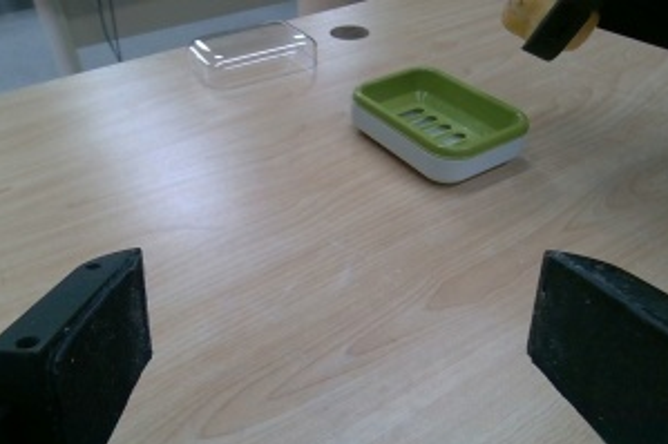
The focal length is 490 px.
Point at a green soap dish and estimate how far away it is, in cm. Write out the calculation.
Location: (445, 128)
Opposite edges: (360, 87), (506, 160)
Span in pixels = sqrt((506 - 360)^2 + (160 - 87)^2) = 163 px
Physical span ≈ 13.9 cm
Depth = focal length * physical span / span in pixels = 490 * 13.9 / 163 = 41.8 cm
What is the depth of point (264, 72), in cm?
53.2
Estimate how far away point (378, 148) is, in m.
0.415
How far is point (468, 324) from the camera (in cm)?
28.0
